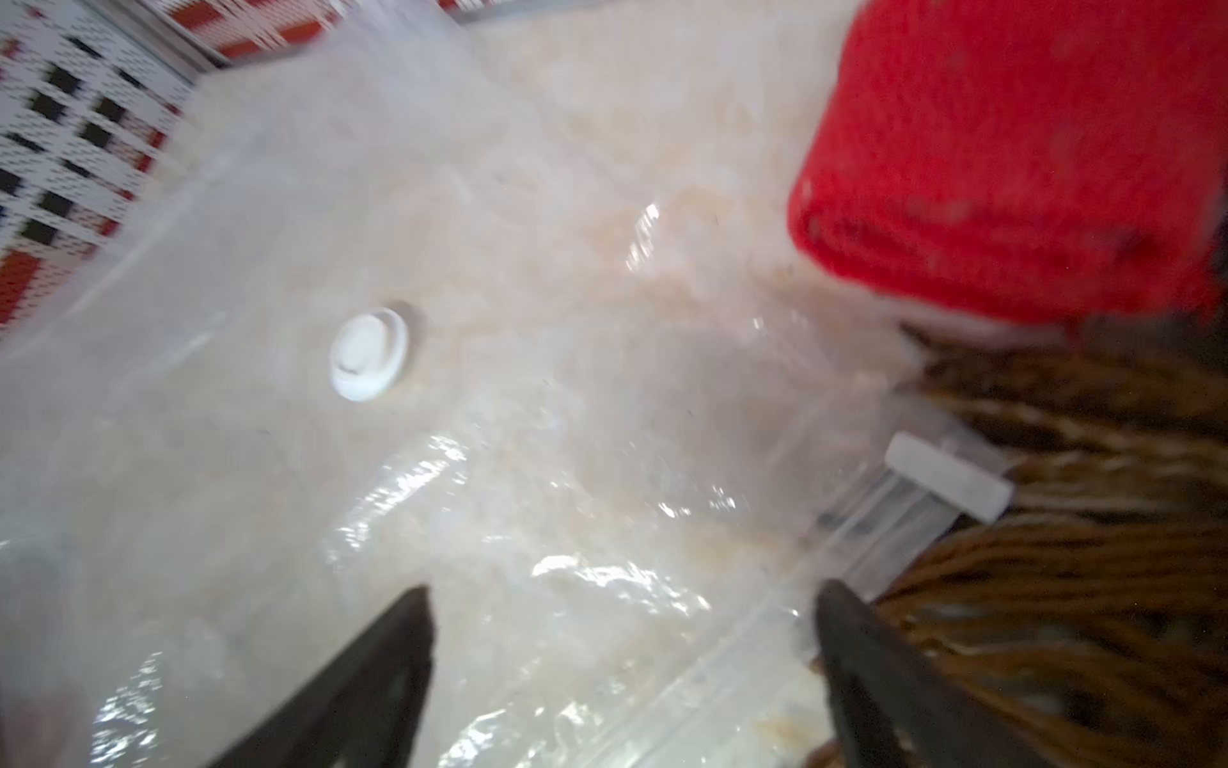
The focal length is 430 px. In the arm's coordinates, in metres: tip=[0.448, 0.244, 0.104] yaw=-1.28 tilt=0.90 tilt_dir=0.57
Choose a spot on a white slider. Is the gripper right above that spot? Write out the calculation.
White slider: pixel (943, 480)
Going straight down, the gripper lands at: (688, 601)
Gap right in the picture: about 0.090 m
Gap up in the picture: about 0.037 m
Picture right, in the arm's axes = (cos(yaw), sin(yaw)) = (cos(-1.28), sin(-1.28)) = (0.287, -0.958)
Picture up, in the arm's axes = (-sin(yaw), cos(yaw)) = (0.958, 0.287)
Move = gap right * picture right + gap up * picture up = 0.090 * (0.287, -0.958) + 0.037 * (0.958, 0.287) = (0.061, -0.076) m
Goal = tip + move = (0.448, 0.244) + (0.061, -0.076) = (0.509, 0.168) m
Length of the move = sqrt(0.061^2 + (-0.076)^2) = 0.097 m
Lined up (within 0.02 m)? 0.097 >= 0.02, so no
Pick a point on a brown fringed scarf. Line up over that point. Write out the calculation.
Brown fringed scarf: pixel (1063, 564)
Going straight down, the gripper lands at: (688, 601)
Gap right in the picture: about 0.111 m
Gap up in the picture: about 0.013 m
Picture right, in the arm's axes = (cos(yaw), sin(yaw)) = (cos(-1.28), sin(-1.28)) = (0.287, -0.958)
Picture up, in the arm's axes = (-sin(yaw), cos(yaw)) = (0.958, 0.287)
Move = gap right * picture right + gap up * picture up = 0.111 * (0.287, -0.958) + 0.013 * (0.958, 0.287) = (0.044, -0.103) m
Goal = tip + move = (0.448, 0.244) + (0.044, -0.103) = (0.492, 0.141) m
Length of the move = sqrt(0.044^2 + (-0.103)^2) = 0.112 m
Lined up already (within 0.02 m)? 0.112 >= 0.02, so no
